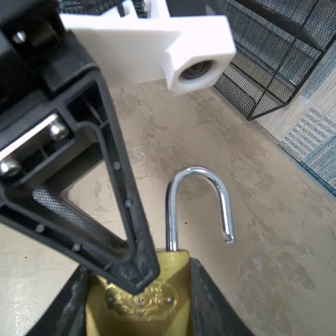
Is the open shackle seen at [171, 209] more in the foreground than the brass padlock seen at [135, 305]?
Answer:
nope
Depth of the spot at pixel [29, 219] from the viewer? Reply in plain English.
Answer:
Looking through the camera, the spot at pixel [29, 219] is about 2.7 inches away.
Under 10 inches from the camera, the spot at pixel [282, 150]?
Answer:
nope
In terms of distance to the camera, which is greater: the spot at pixel [255, 196] or the spot at pixel [159, 15]? Reply in plain English.
Answer:
Comparing how far the spot at pixel [255, 196] and the spot at pixel [159, 15] are from the camera, the farther is the spot at pixel [255, 196].
Length of the straight line joining the brass padlock seen at [135, 305] and the open shackle seen at [171, 209]? Reply in plain English.
Answer:
Between the brass padlock seen at [135, 305] and the open shackle seen at [171, 209], the distance is 1.7 inches.
I need to know: is the spot at pixel [137, 54] over 2 inches from the camera?
Answer:
yep
